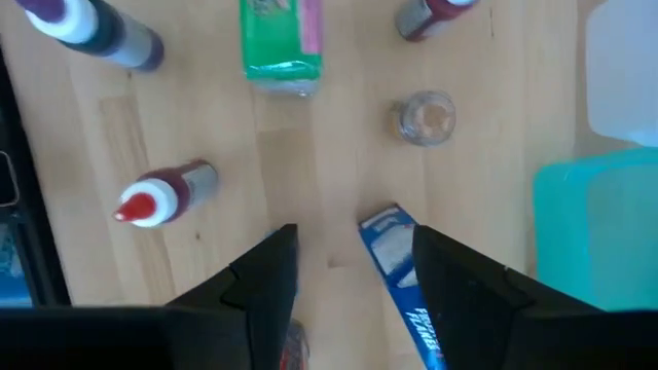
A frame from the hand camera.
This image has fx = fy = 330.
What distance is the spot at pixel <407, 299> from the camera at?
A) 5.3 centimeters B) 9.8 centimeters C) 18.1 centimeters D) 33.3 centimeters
C
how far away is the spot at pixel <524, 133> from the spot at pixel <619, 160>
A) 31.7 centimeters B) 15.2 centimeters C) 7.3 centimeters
C
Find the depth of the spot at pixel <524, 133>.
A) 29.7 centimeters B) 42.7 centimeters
A
